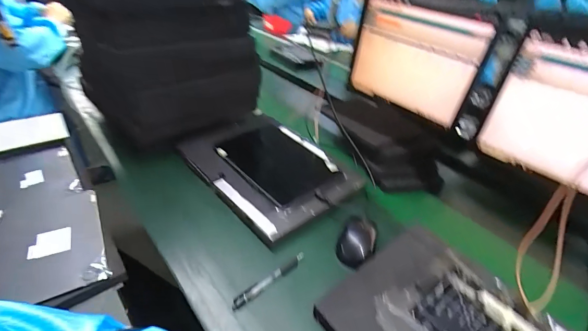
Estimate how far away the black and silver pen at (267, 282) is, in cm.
47.0
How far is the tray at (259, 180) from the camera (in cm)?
66.5
